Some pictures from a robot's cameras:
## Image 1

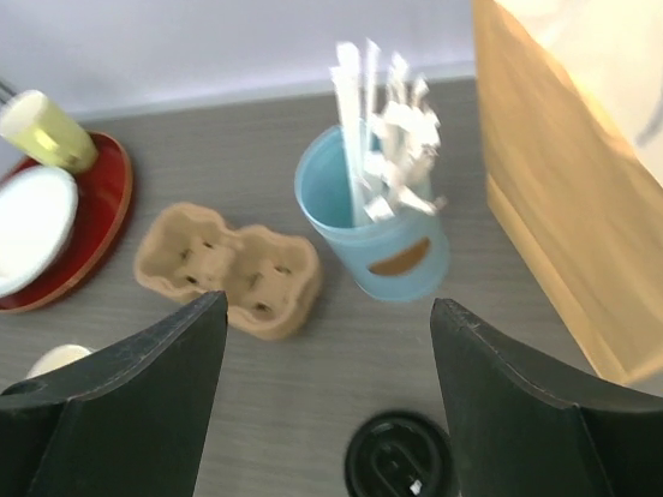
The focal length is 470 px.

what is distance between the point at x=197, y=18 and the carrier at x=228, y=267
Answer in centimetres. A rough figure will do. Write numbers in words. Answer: Thirty-six centimetres.
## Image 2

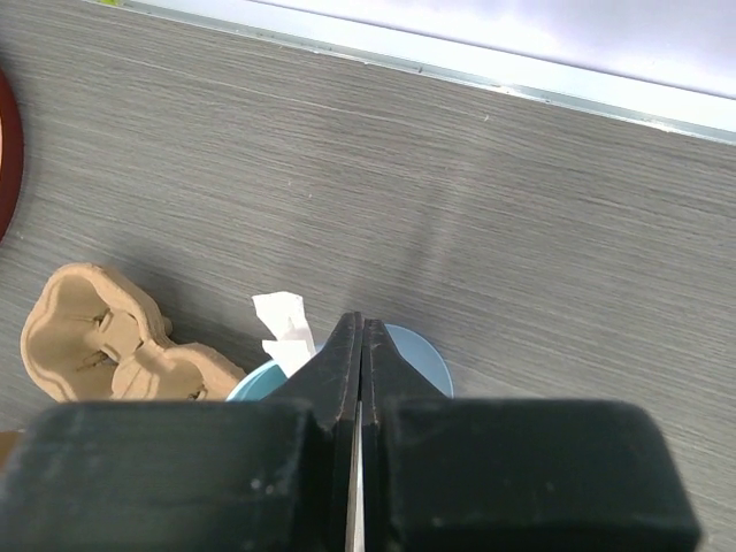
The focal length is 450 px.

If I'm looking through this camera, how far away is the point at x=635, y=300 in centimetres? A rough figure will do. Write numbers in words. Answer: Thirty-one centimetres.
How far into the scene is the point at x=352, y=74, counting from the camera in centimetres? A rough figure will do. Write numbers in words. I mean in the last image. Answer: Thirty-five centimetres.
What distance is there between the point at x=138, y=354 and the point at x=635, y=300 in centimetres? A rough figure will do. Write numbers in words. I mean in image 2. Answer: Thirty-six centimetres.
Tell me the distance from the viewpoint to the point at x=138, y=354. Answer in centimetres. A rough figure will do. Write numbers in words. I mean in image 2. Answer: Thirty-three centimetres.
